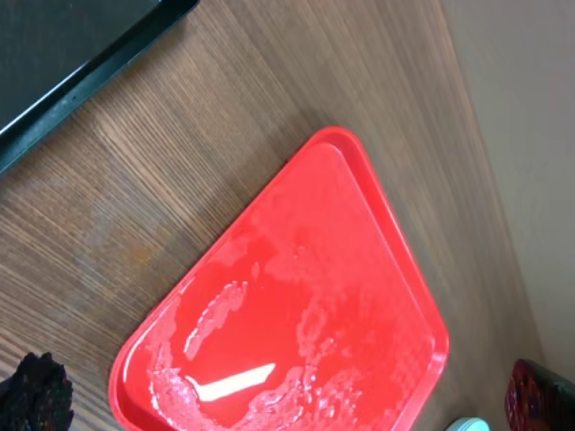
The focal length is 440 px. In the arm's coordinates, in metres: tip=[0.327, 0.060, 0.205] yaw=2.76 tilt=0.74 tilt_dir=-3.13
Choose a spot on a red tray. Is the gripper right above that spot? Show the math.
Red tray: pixel (279, 363)
Going straight down, the gripper lands at: (45, 227)
Offset right in the image ≈ 0.181 m
Offset up in the image ≈ -0.148 m
Image right, in the arm's axes = (cos(yaw), sin(yaw)) = (cos(2.76), sin(2.76)) = (-0.928, 0.372)
Image up, in the arm's axes = (-sin(yaw), cos(yaw)) = (-0.372, -0.928)
Move = offset right * image right + offset up * image up = 0.181 * (-0.928, 0.372) + (-0.148) * (-0.372, -0.928) = (-0.113, 0.205) m
Goal = tip + move = (0.327, 0.060) + (-0.113, 0.205) = (0.214, 0.265) m
Length of the move = sqrt((-0.113)^2 + 0.205^2) = 0.234 m
Lined up (within 0.02 m)? 0.234 >= 0.02, so no
